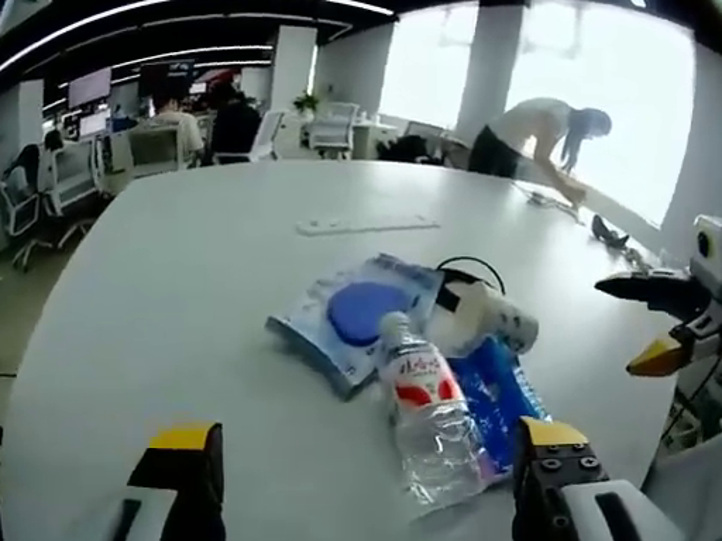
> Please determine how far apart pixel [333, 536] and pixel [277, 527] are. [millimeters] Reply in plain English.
The segment joining pixel [333, 536] and pixel [277, 527] has a length of 38 mm.
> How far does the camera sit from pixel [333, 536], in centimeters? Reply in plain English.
The camera sees pixel [333, 536] at a depth of 13.6 cm.
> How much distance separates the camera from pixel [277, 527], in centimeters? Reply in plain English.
The distance between the lens and pixel [277, 527] is 13.5 cm.
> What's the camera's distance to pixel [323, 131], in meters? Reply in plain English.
Measured from the camera, pixel [323, 131] is 3.022 m away.
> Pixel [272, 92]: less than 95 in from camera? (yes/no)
no
